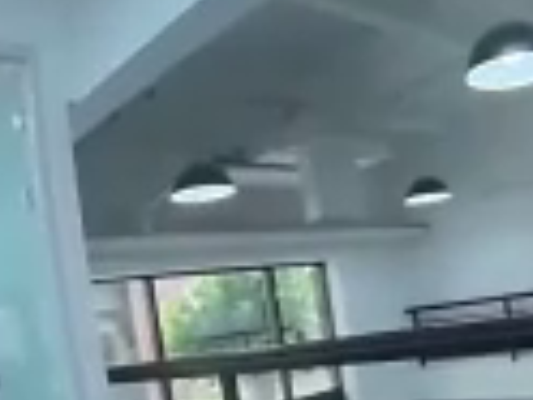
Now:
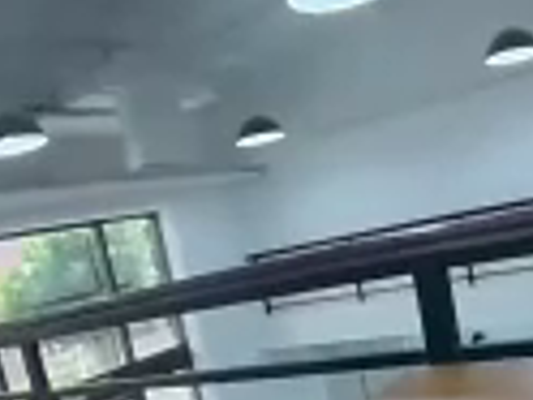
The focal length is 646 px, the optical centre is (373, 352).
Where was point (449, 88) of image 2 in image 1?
out of view
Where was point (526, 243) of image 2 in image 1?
out of view
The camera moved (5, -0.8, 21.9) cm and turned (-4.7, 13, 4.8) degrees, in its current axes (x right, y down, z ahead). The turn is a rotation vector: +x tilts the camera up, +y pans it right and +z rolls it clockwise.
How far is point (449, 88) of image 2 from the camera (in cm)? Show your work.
In image 1: out of view, so can't triangulate
Depth by eye ≈ 573.7 cm
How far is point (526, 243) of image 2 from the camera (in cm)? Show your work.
In image 1: out of view, so can't triangulate
Depth by eye ≈ 106.3 cm
